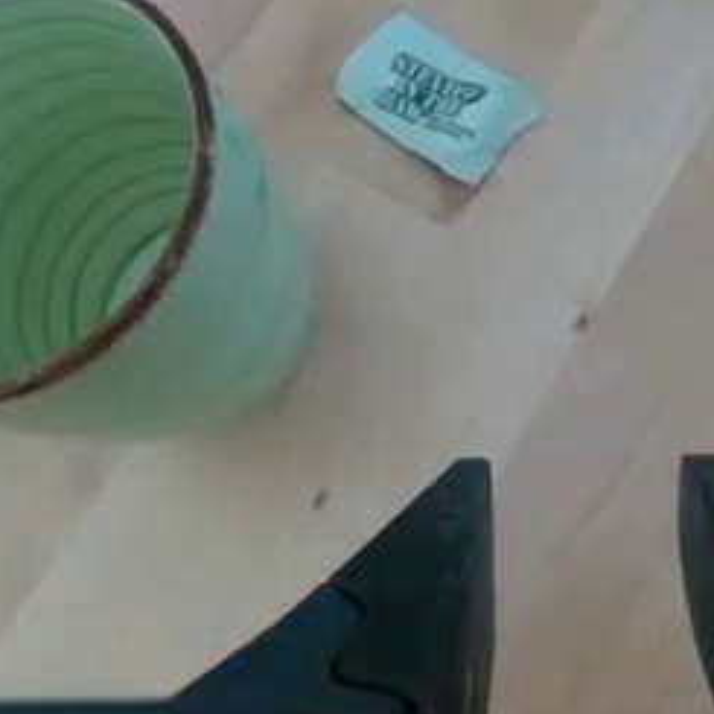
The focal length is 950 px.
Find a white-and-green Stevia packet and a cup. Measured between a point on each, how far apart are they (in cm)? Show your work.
White-and-green Stevia packet: at (429, 94), depth ≈ 27.9 cm
Cup: at (39, 255), depth ≈ 23.8 cm
Offset in the image plane ≈ 10.8 cm
Depth offset = 27.9 - 23.8 = 4.1 cm
Straight-line distance = sqrt(offset in the image plane^2 + depth offset^2) = sqrt(10.8^2 + 4.1^2) = 11.6 cm
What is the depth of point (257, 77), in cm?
29.1
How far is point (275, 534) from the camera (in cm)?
24.9
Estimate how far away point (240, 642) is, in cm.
24.3
